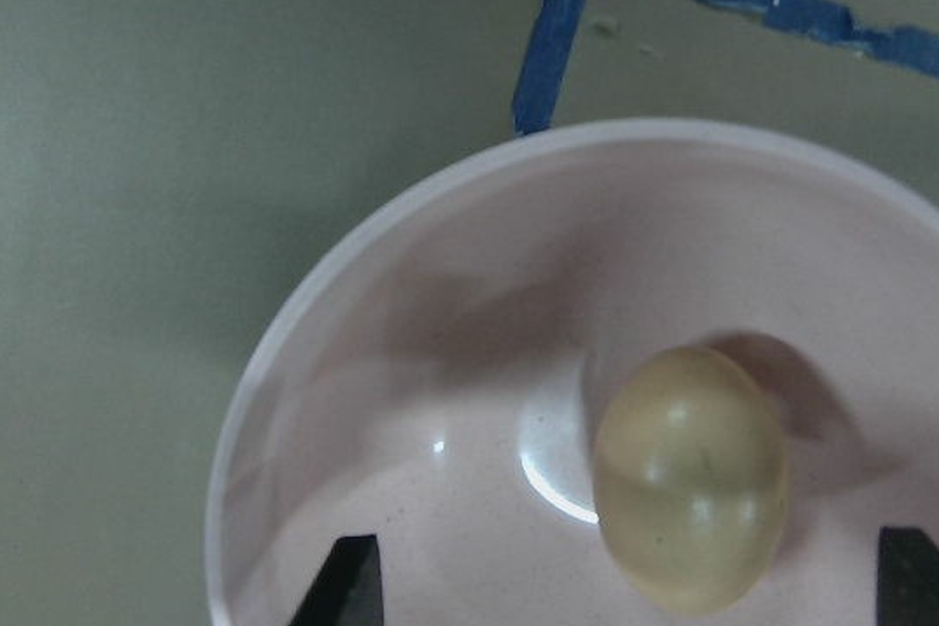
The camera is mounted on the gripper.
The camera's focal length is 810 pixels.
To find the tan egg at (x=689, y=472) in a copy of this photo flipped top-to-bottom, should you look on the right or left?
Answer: Right
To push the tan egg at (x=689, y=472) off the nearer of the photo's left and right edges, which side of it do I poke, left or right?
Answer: Left
